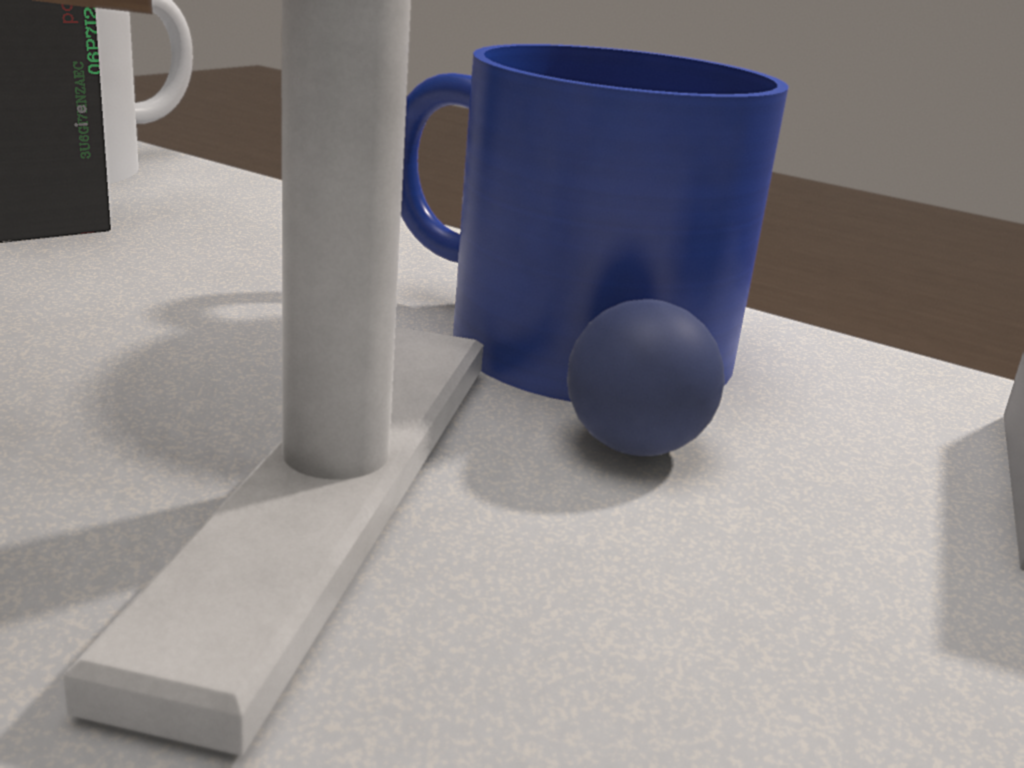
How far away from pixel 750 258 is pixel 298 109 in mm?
155

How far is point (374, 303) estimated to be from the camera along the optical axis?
0.209 metres

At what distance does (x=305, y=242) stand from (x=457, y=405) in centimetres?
8.9

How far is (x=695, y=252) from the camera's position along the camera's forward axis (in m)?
0.282

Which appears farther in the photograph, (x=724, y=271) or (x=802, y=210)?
(x=802, y=210)

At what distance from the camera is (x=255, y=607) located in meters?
0.180

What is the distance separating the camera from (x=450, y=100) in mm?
329

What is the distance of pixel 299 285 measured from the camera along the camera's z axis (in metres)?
0.206

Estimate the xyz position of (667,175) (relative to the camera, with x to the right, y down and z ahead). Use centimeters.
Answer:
(4.0, -5.4, 26.9)

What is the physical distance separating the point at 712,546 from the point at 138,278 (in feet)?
0.732

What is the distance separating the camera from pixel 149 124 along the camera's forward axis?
4.455 meters

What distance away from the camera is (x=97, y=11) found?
1.411 feet

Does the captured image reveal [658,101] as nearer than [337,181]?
No

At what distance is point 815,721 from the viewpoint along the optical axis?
0.184 meters

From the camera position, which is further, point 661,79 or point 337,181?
point 661,79

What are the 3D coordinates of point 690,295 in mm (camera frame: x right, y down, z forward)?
(49, -24, 287)

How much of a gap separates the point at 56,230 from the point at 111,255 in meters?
0.029
